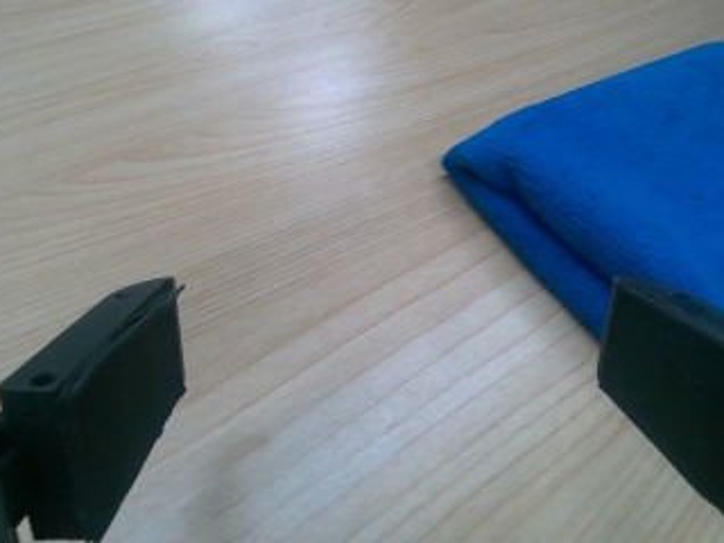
Input: Quick one: point (304, 503) or the cloth seen at (670, 179), which is farther out from the camera?
Output: the cloth seen at (670, 179)
Input: Between point (342, 78) and the cloth seen at (670, 179), how far is it (mm)? A rough figure will do. Spell it out.
Output: one hundred forty-three millimetres
Input: Quick one: depth of point (453, 478) (mm)? A rough figure will do. Spell it out.
Output: one hundred twenty-nine millimetres
Input: quick q: point (342, 78) farther from cam than point (478, 399)?
Output: yep
